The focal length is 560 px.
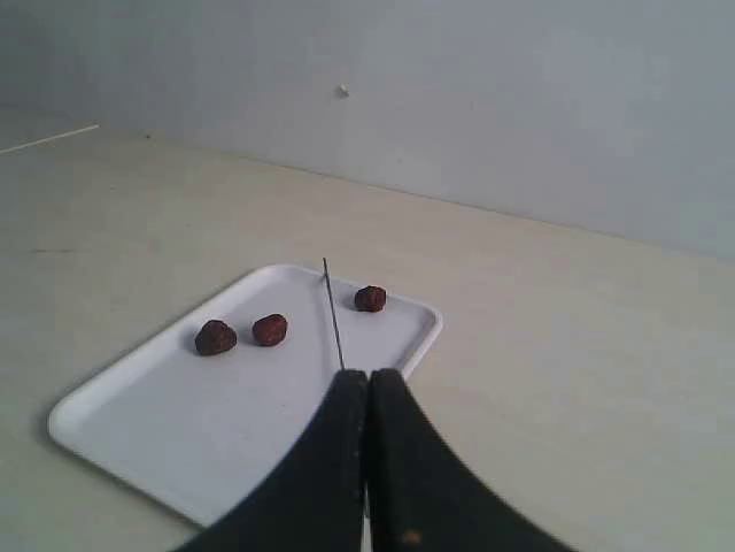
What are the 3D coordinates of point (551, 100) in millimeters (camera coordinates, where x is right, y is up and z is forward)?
(194, 160, 596)

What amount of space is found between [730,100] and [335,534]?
23.30 inches

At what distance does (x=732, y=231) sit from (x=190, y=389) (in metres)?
0.53

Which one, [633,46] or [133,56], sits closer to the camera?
[633,46]

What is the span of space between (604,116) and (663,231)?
138 mm

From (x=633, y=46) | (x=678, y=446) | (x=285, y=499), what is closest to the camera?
(x=285, y=499)

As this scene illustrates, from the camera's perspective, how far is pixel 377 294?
484mm

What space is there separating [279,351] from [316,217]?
254 mm

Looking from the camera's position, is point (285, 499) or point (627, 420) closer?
point (285, 499)

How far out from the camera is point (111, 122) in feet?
3.10

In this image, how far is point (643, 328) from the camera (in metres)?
0.48

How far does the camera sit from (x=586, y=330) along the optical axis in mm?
478

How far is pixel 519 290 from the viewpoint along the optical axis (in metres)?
0.53

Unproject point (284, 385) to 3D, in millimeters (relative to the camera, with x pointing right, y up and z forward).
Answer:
(-58, -95, 405)

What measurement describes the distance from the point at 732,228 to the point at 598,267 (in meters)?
0.14

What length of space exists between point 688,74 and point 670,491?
0.38 metres

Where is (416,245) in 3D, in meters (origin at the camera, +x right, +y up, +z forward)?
(0.054, 0.008, 0.606)

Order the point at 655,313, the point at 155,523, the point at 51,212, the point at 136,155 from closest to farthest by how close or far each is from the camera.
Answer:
the point at 155,523 → the point at 655,313 → the point at 51,212 → the point at 136,155

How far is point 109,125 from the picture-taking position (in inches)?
37.46

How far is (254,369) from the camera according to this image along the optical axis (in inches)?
16.50

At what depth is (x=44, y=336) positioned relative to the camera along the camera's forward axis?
0.46 meters

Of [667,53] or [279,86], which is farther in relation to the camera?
[279,86]

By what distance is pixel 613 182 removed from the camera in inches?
23.76
